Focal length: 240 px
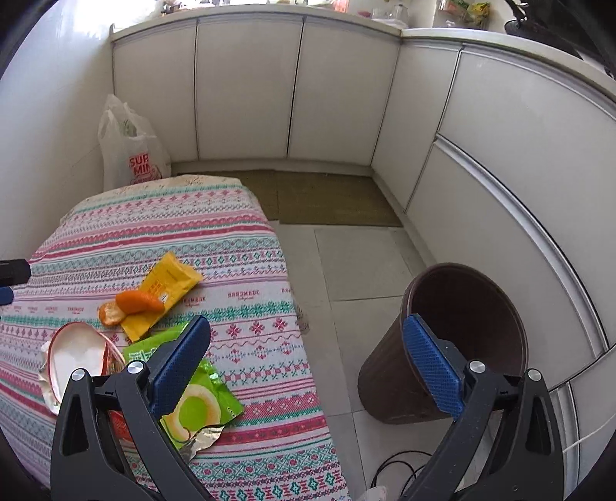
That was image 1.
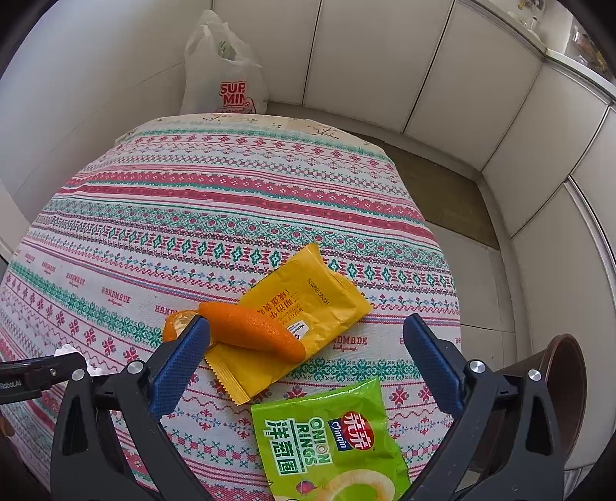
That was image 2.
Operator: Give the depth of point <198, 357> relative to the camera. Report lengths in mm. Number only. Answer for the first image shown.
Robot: 89
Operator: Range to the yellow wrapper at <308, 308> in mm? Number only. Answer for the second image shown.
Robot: 183
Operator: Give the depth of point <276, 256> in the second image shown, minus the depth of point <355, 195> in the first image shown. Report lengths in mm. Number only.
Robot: -793
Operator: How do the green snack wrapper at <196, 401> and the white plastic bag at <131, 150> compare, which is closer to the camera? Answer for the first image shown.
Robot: green snack wrapper
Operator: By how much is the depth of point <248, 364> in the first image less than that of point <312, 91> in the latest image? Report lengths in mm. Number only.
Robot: 495
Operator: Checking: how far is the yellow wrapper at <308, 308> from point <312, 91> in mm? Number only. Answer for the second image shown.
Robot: 842
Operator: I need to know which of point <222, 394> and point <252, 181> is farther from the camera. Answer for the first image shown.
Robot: point <252, 181>
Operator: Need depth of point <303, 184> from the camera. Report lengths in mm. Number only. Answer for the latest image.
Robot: 282
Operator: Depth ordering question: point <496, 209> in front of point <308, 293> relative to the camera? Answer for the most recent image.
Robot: No.
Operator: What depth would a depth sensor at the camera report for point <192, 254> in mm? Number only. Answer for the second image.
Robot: 208
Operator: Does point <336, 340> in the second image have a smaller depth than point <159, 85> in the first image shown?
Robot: Yes.
